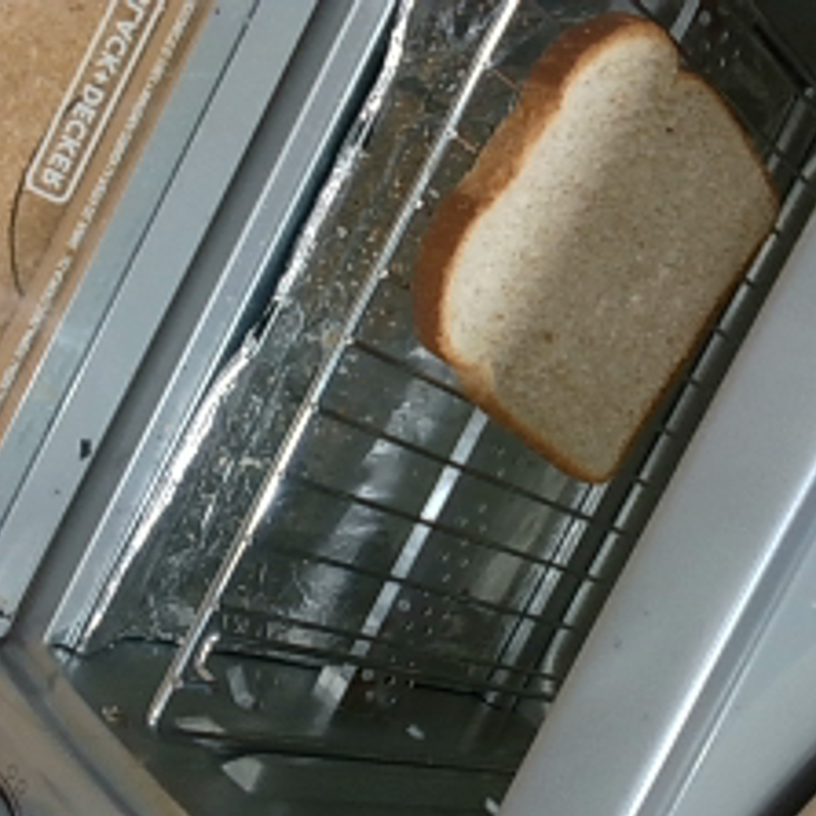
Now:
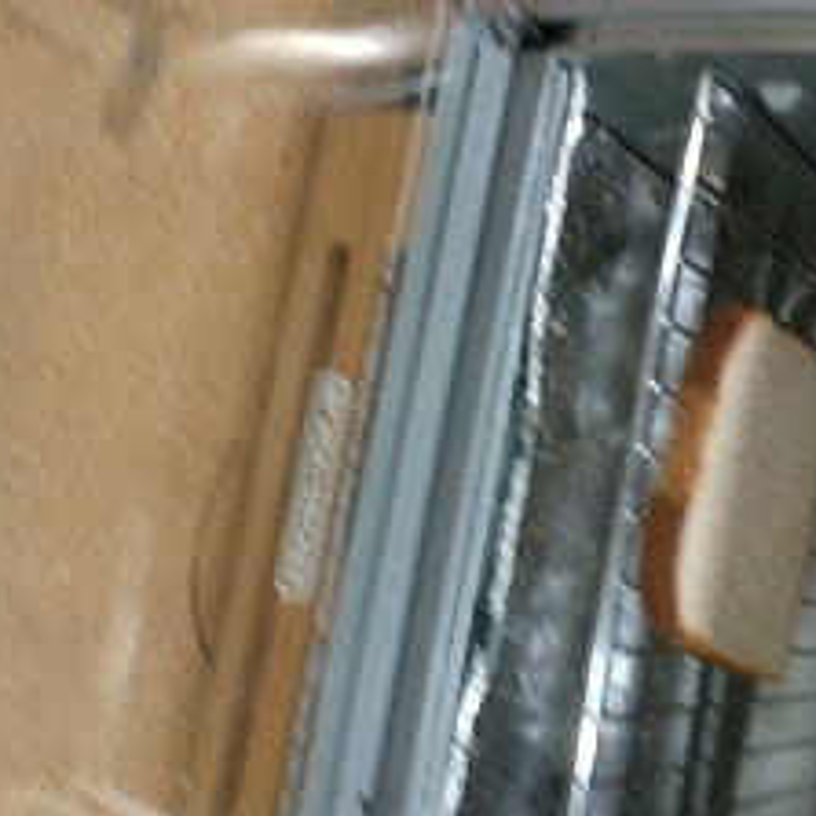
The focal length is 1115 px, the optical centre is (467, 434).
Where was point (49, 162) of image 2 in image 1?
out of view
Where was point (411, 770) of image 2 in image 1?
[141, 433]
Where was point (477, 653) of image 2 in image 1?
[250, 336]
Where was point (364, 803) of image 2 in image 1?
[85, 446]
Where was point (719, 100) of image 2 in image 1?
out of view
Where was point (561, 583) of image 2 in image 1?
hidden
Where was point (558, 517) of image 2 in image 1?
hidden
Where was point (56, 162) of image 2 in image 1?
out of view
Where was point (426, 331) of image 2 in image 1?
out of view
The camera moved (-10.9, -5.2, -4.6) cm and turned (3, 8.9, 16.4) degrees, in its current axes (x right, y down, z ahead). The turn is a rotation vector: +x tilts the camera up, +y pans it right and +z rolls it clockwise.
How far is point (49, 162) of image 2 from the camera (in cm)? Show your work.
Same point in image 1: out of view, so can't triangulate
Depth by eye ≈ 30.1 cm
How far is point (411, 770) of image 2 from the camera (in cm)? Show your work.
Same point in image 1: (141, 433)
Lens distortion: small
Without the rotation = (141, 433) rotated by (-3, -8.9, -16.4) degrees = (-34, 616)
Parallax in x = -34 − 411 = -445 px
Pixels from centre = -34 − 467 = -501 px
Depth = (focal length × move right − pixels from centre × move ahead) / parallax = (1115 × (-10.9) − (-501) × (-4.6)) / (-445) = (-12153.5 − 2304.6) / (-445) = -14458.1 / (-445) = 32.5 cm
